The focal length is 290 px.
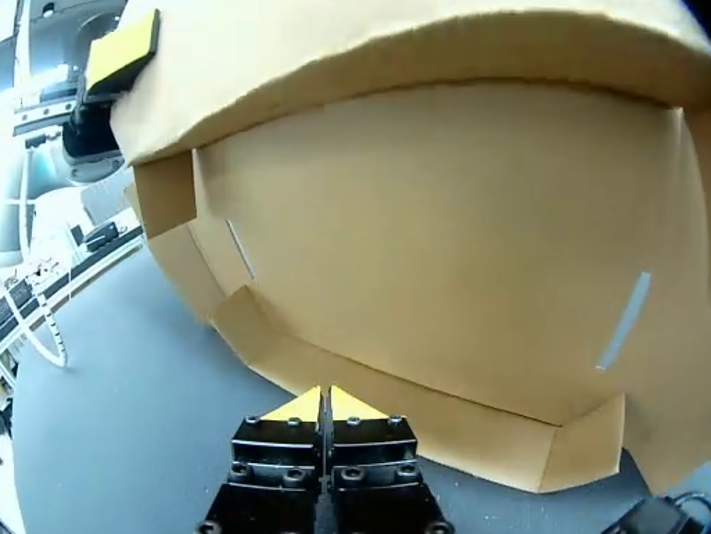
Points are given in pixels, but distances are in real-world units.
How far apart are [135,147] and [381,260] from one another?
0.120 m

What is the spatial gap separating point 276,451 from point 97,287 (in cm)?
56.9

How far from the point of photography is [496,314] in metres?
0.094

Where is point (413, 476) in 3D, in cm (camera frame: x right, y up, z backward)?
(1.7, -5.5, -6.2)

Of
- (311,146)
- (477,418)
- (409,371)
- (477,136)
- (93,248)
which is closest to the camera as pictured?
(477,136)

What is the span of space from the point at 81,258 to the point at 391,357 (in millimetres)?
1334

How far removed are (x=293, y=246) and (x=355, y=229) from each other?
3.9 centimetres

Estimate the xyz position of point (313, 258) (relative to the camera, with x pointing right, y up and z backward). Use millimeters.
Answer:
(-19, 4, -132)

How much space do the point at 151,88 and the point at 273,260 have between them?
105 millimetres

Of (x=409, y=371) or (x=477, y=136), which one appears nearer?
(x=477, y=136)

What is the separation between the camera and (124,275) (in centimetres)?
41.2

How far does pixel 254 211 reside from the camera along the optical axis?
0.136 meters

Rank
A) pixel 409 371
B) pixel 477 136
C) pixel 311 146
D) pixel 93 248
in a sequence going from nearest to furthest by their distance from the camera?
1. pixel 477 136
2. pixel 311 146
3. pixel 409 371
4. pixel 93 248

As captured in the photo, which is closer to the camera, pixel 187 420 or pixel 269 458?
pixel 269 458

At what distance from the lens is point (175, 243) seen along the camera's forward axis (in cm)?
18.2

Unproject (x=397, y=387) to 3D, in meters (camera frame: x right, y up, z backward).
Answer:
(0.023, -0.064, -0.147)

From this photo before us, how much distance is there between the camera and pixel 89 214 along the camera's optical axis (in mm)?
1818

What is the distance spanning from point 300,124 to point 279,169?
0.024 metres

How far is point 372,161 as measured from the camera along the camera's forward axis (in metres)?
0.089

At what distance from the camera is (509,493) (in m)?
0.082

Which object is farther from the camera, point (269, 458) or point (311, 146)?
point (311, 146)

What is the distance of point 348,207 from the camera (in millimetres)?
105

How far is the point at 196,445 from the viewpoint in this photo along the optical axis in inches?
4.85
